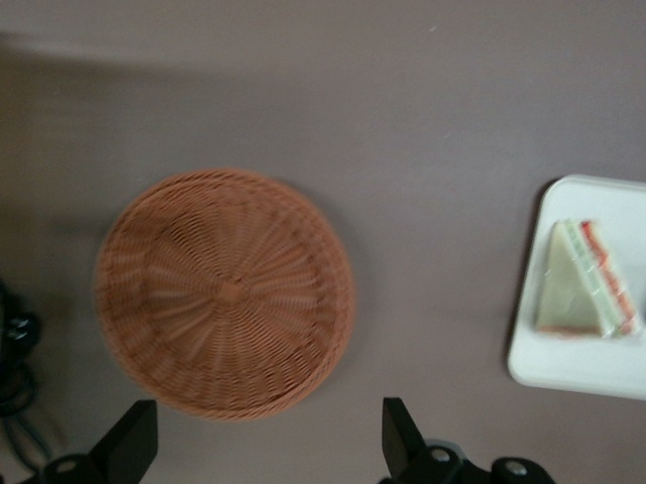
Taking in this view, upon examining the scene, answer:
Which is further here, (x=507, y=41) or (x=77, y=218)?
(x=77, y=218)

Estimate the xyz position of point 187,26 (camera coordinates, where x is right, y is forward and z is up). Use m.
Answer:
(-0.159, 0.448, 0.254)

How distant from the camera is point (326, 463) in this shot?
53.2cm

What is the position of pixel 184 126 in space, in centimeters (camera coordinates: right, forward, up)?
(-16.8, 46.4, 14.4)

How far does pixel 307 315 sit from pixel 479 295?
0.720 feet

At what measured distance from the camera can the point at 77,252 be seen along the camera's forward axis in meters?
0.489

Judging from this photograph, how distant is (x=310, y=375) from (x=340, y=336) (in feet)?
0.201

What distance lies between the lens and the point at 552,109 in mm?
459

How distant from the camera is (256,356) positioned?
495mm

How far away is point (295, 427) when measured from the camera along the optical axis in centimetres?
52.4

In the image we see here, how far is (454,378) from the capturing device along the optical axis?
51.2cm

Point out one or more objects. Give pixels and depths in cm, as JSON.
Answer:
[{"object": "sandwich", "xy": [587, 283], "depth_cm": 47.2}, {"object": "empty basket", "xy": [224, 292], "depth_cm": 48.1}]

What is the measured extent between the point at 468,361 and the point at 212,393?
329mm

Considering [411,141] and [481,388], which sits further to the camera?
[481,388]

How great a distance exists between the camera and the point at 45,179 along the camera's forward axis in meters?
0.475

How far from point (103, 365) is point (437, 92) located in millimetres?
545

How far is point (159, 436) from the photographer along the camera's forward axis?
526mm

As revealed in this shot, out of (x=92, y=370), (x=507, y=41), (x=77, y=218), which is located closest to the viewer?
(x=507, y=41)
